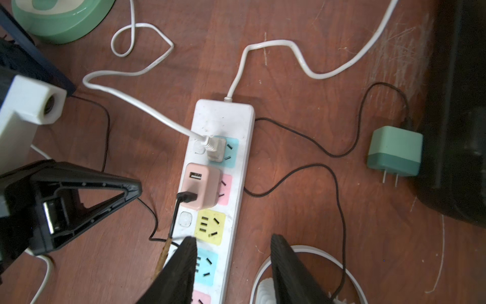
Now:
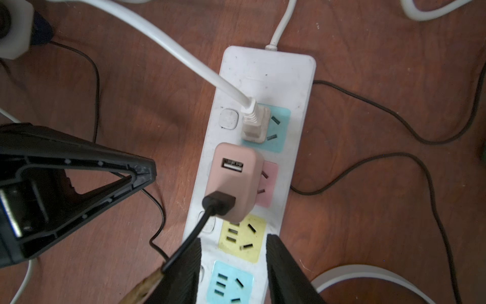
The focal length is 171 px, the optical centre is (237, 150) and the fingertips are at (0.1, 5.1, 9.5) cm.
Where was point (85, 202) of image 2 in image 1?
[93, 211]
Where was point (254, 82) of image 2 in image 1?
[215, 122]
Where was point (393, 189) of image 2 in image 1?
[315, 189]
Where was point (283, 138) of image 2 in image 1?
[235, 158]
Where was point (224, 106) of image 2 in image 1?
[196, 139]
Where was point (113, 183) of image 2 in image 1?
[112, 198]
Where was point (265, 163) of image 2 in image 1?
[223, 175]
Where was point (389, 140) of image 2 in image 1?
[310, 156]
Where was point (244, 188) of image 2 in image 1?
[202, 189]
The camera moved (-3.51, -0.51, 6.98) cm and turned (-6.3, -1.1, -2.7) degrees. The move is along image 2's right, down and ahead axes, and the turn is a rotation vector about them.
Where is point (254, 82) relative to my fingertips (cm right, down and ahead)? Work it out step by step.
In image 1: (215, 122)
Lens distortion: small
Without the rotation = (215, 122) rotated by (6.3, 1.1, 2.7) degrees = (220, 101)
Parallax in x = 220 - 254 = -34 px
Pixels from centre = 220 - 237 = -17 px
Depth = (focal length * move right - pixels from centre * move ahead) / parallax = (171 * (-3.51) - (-17) * 6.98) / (-34) = (-600.21 - (-118.66)) / (-34) = -481.55 / (-34) = 14.2 cm
Right of the camera ≈ 1.4 cm
Down from the camera ≈ -5.3 cm
Offset = (right, down, depth) - fingertips = (1.4, -5.3, 14.2) - (0.1, 5.1, 9.5) = (1.3, -10.4, 4.7) cm
Between the fingers? no
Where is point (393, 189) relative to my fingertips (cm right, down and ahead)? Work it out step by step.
In image 1: (315, 189)
Lens distortion: small
Without the rotation = (315, 189) rotated by (6.3, 1.1, 2.7) degrees = (316, 174)
Parallax in x = 316 - 393 = -77 px
Pixels from centre = 316 - 237 = 79 px
Depth = (focal length * move right - pixels from centre * move ahead) / parallax = (171 * (-3.51) - 79 * 6.98) / (-77) = (-600.21 - 551.42) / (-77) = -1151.63 / (-77) = 15.0 cm
Right of the camera ≈ 13.8 cm
Down from the camera ≈ 3.2 cm
Offset = (right, down, depth) - fingertips = (13.8, 3.2, 15.0) - (0.1, 5.1, 9.5) = (13.7, -1.9, 5.5) cm
Between the fingers? no
